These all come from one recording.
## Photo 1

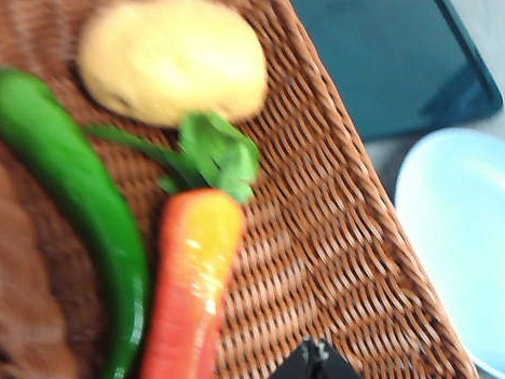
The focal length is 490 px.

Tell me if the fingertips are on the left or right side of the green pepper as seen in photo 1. right
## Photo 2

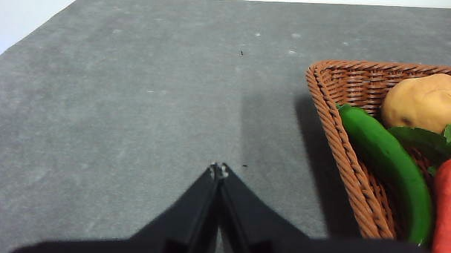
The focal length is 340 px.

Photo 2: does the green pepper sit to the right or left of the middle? right
